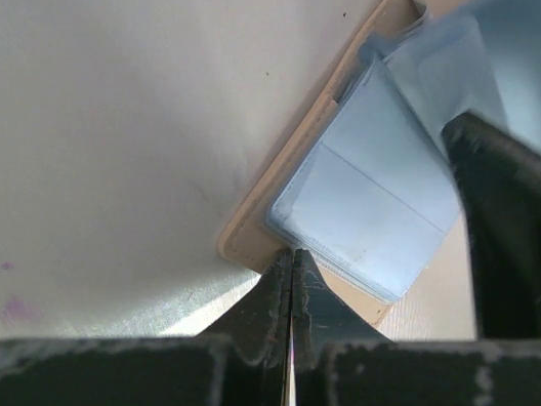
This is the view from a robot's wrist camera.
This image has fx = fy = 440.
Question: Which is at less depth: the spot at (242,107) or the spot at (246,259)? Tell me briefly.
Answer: The spot at (242,107) is in front.

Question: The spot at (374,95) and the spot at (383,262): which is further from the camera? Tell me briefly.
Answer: Looks like the spot at (383,262).

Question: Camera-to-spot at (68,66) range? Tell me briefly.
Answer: I'd say 9.0 centimeters.

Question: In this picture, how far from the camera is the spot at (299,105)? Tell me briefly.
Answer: The spot at (299,105) sits about 13.3 centimeters away.

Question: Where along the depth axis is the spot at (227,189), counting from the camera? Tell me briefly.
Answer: Around 12.8 centimeters.

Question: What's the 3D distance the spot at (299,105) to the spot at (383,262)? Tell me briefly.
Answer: I'd say 7.3 centimeters.

